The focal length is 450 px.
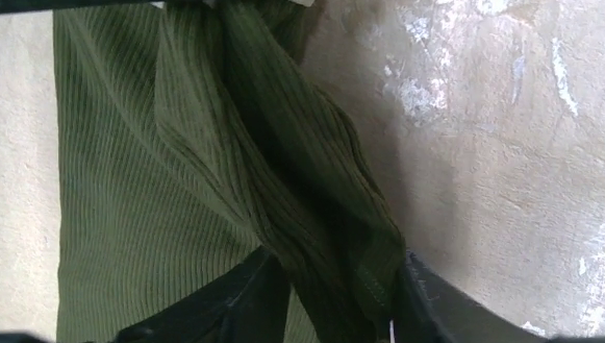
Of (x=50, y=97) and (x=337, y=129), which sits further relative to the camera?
(x=50, y=97)

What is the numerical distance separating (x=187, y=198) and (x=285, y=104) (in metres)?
0.08

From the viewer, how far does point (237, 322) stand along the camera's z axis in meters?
0.09

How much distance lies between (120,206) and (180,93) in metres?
0.09

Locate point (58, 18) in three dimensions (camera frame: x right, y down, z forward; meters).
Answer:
(-0.088, -0.056, 0.177)

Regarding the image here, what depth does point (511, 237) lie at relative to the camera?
136 mm

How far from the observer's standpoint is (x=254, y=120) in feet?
0.37

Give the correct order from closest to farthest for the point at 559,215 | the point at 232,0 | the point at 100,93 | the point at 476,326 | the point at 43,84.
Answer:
1. the point at 476,326
2. the point at 232,0
3. the point at 559,215
4. the point at 100,93
5. the point at 43,84

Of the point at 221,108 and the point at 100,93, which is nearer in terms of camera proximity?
the point at 221,108

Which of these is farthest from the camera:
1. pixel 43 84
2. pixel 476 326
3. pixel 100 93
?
pixel 43 84

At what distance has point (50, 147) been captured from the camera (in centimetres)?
20.4

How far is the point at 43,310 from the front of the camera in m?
0.23

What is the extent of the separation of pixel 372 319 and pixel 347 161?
1.94 inches

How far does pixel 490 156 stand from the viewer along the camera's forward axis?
0.439 feet

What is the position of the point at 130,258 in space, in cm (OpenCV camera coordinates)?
(-6.5, 3.3, 18.3)

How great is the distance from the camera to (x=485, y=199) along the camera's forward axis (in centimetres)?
13.7

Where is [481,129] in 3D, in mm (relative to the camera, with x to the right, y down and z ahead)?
(56, -13, 133)

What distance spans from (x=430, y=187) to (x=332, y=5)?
67mm

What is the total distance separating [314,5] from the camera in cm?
14.6

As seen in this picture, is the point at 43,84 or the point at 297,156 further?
the point at 43,84

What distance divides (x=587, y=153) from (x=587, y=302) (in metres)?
0.05

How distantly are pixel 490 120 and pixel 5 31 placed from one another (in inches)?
7.70

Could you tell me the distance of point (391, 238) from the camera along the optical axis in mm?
125
